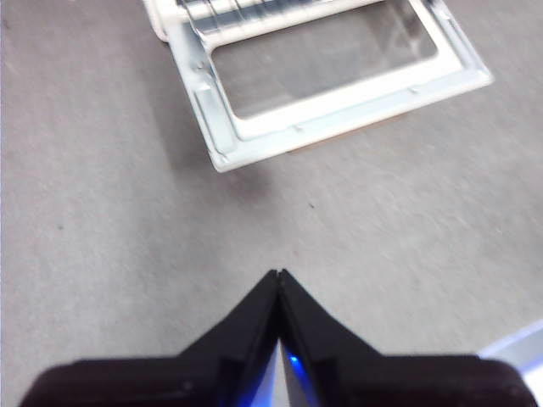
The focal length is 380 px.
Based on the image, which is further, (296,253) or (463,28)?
(463,28)

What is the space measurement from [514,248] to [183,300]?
31.9 centimetres

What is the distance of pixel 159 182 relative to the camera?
0.378 meters

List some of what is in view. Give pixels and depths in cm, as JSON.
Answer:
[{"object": "bare table", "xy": [103, 255], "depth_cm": 35.4}, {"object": "open door", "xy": [339, 76], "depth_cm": 42.7}]

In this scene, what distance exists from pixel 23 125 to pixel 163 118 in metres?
0.138

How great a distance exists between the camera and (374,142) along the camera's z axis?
40.4 centimetres

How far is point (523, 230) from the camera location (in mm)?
382

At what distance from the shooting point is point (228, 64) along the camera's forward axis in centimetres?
42.5

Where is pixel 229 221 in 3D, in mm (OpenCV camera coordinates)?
(-47, 17, 370)

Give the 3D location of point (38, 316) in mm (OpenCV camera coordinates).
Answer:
(-207, 98, 335)

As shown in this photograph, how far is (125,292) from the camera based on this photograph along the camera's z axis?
0.345 m

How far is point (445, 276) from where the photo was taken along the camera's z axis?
14.33 inches

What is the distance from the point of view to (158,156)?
1.268ft

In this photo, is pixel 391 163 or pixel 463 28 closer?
pixel 391 163

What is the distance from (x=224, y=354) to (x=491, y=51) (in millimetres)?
496

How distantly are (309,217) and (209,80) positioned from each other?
16.3cm

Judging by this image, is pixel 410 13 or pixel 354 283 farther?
pixel 410 13

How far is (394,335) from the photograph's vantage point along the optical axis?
34.5 centimetres
